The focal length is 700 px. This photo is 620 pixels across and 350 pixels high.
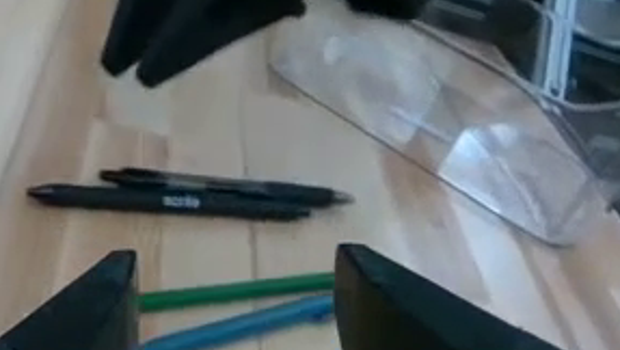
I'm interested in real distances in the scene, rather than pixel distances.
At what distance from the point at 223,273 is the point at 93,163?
0.090m

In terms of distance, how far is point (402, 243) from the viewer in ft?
1.328

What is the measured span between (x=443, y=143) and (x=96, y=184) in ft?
0.769

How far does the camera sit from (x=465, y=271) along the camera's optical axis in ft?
1.341

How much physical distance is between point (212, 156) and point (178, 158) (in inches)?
0.87

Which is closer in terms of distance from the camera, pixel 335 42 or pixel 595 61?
pixel 335 42

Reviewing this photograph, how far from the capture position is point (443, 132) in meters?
0.469

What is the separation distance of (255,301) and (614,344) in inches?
8.19

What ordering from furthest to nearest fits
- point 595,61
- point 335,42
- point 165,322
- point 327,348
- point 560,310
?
point 595,61 → point 335,42 → point 560,310 → point 327,348 → point 165,322

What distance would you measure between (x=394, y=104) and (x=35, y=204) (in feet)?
0.818

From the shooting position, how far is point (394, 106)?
0.472 metres

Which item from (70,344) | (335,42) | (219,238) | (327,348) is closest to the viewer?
(70,344)

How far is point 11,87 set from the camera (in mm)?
366

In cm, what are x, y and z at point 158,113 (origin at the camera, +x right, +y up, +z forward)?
(-9.0, 3.6, 40.7)

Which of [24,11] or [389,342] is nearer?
[389,342]

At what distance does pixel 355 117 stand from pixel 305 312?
0.196 m

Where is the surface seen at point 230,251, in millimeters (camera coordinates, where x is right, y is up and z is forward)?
(-40, -37, 339)

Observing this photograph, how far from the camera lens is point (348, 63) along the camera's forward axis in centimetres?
47.2

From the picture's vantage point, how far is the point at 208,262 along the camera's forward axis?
1.067ft

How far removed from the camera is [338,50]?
1.546 feet

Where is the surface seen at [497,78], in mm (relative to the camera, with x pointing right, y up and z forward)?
(107, 57, 440)

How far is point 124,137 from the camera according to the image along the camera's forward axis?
14.71 inches
